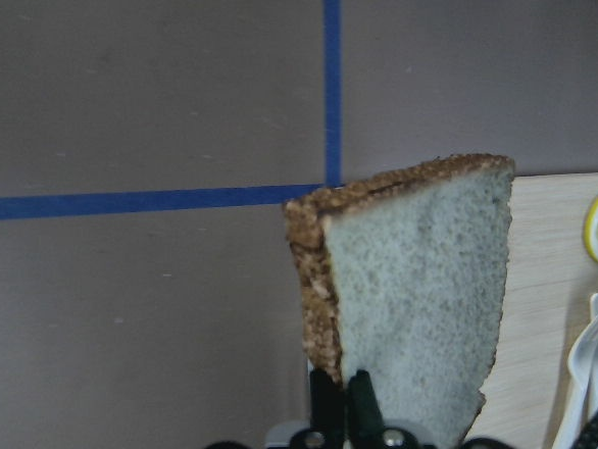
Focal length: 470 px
- depth reading for pixel 58,181: 21.6cm
- pixel 438,225 camera depth: 16.0cm
- 3D dist pixel 188,391 to pixel 58,181: 12.8cm
- lens-to-pixel 384,321 distance: 15.2cm
- pixel 501,221 depth (from camera): 18.4cm
- pixel 501,221 / pixel 560,91 distance: 18.5cm
- camera-nearest of pixel 188,391 and pixel 560,91: pixel 188,391
- pixel 258,148 camera depth: 24.6cm
